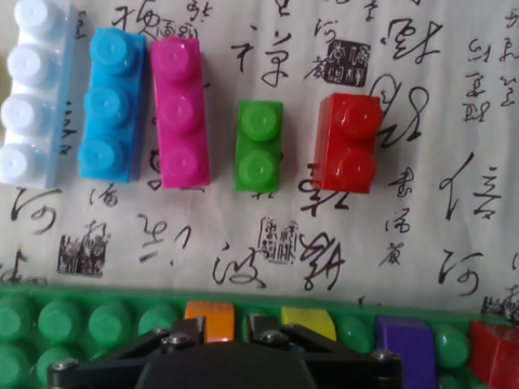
Input: To have a horizontal scan of the image reach the blue brick at 116,98 before the orange brick at 216,311, should it begin at the left or right edge?
Output: Left
Input: Taking x as the pixel column, increasing rightward, which object would argmax over x return: the pink brick at 176,54 or the green brick at 17,327?
Output: The pink brick
Input: If an object at the centre and the pink brick at 176,54 were listed from left to right, would the pink brick at 176,54 be listed after or before the centre object?
Output: Before
Input: Which direction, right or left, is a sideways-moving arm going if it passes over the blue brick at 116,98 before the green block at 260,113?
Output: Right
Input: In a Cartesian frame with y pointing up over the image, would subtracting the y of the green brick at 17,327 from the y of the pink brick at 176,54 give a negative or positive number?
Output: Positive
Input: Would turning the camera to the left make the green brick at 17,327 drift toward the edge of the frame?
Output: No
